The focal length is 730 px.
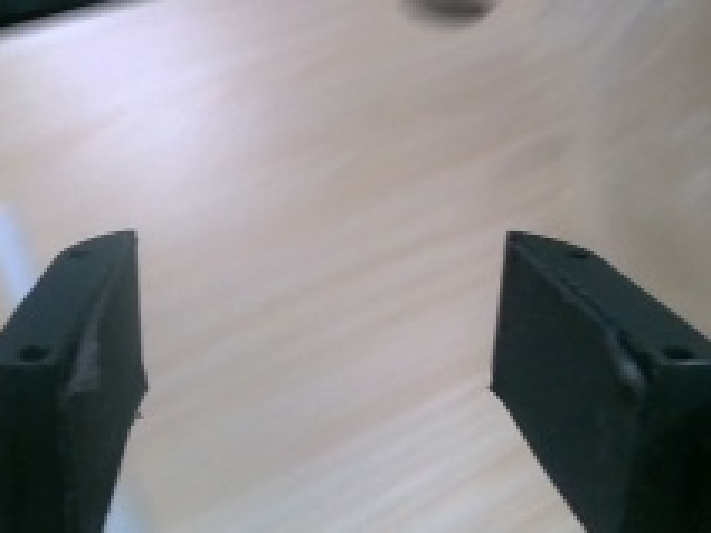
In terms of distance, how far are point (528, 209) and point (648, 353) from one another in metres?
0.230

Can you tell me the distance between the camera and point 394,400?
233mm

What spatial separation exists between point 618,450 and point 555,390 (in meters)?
0.013

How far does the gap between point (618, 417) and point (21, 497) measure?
61mm

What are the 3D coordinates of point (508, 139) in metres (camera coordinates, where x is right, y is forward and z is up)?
(0.066, 0.331, 0.056)

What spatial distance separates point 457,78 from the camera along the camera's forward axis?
36.2 centimetres

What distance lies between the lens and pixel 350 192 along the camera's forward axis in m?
0.296

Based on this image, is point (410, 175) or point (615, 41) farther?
point (410, 175)

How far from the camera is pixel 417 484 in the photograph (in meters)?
0.215

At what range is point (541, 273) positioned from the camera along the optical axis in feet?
0.308

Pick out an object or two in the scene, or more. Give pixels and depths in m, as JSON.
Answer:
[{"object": "stick", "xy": [15, 256], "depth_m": 0.252}]

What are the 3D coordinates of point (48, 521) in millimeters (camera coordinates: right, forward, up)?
(-31, 70, -26)

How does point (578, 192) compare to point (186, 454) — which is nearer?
point (186, 454)

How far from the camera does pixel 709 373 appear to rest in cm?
7.5

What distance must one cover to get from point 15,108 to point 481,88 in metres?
0.220

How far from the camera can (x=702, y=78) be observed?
0.191 m

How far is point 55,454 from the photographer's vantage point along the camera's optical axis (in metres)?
0.068

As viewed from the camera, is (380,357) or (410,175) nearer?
(380,357)
